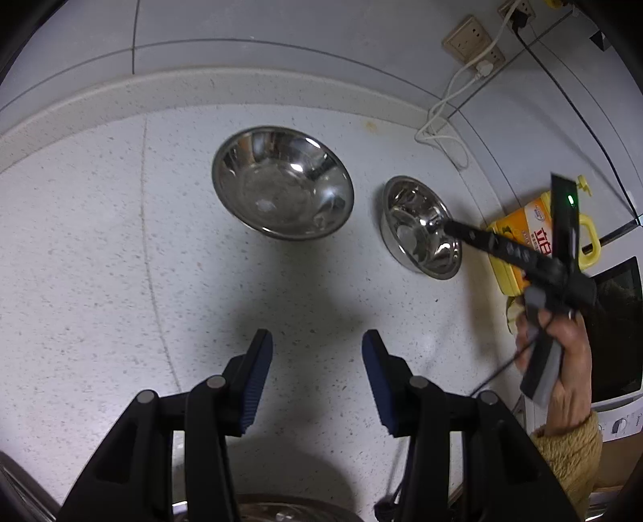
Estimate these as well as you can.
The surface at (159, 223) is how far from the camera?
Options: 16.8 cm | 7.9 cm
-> 16.8 cm
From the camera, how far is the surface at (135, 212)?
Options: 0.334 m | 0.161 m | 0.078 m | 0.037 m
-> 0.161 m
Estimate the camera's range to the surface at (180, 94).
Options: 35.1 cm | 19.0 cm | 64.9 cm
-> 19.0 cm
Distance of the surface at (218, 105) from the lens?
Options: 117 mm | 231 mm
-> 231 mm
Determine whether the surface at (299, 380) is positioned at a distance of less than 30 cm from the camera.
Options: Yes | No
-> Yes
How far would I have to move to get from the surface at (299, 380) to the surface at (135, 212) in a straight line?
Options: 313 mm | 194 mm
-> 194 mm
